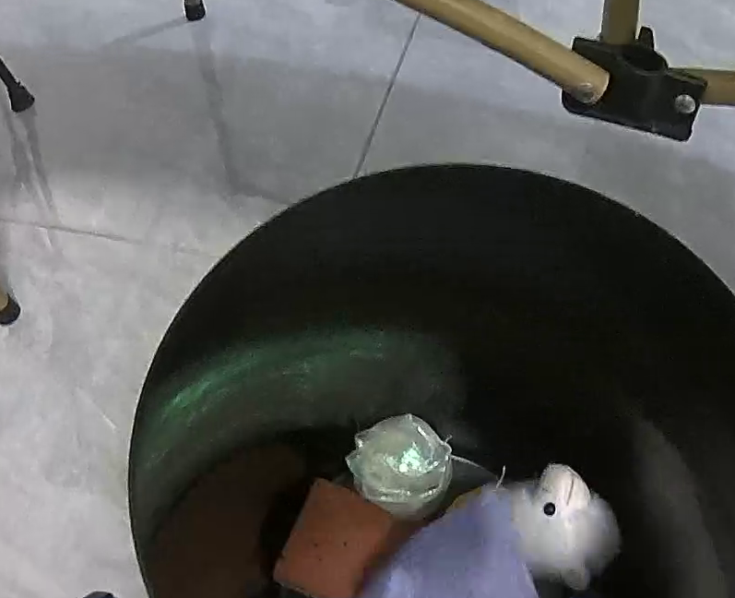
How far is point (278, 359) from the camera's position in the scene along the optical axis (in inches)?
11.38

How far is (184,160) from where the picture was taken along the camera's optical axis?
632 millimetres

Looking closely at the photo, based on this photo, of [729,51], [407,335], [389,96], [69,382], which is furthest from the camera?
[729,51]

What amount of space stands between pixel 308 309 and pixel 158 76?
0.529m

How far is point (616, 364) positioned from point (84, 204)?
0.503m

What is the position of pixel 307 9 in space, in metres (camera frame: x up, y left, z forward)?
(0.343, 0.066, 0.759)

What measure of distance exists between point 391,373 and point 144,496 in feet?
0.630

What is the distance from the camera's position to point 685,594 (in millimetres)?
244

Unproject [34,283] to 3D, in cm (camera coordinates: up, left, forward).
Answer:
(2.3, 29.2, 56.1)

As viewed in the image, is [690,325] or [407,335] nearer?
[690,325]

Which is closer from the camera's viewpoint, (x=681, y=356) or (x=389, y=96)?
(x=681, y=356)

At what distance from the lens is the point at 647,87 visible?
221 millimetres

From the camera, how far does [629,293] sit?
26.5 centimetres

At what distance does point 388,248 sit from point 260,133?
410 mm

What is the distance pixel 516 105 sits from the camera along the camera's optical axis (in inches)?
26.44

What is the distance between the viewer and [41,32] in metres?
0.770

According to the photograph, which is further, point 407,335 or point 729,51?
point 729,51

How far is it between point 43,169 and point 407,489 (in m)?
0.492

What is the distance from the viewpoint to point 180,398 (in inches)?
8.91

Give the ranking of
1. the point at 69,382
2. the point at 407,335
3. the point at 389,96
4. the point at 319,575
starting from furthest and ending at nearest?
1. the point at 389,96
2. the point at 69,382
3. the point at 319,575
4. the point at 407,335

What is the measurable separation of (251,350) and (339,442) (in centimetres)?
16.6

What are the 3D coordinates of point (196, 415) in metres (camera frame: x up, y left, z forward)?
(-0.042, 0.062, 0.244)

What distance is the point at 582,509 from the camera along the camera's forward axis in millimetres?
328
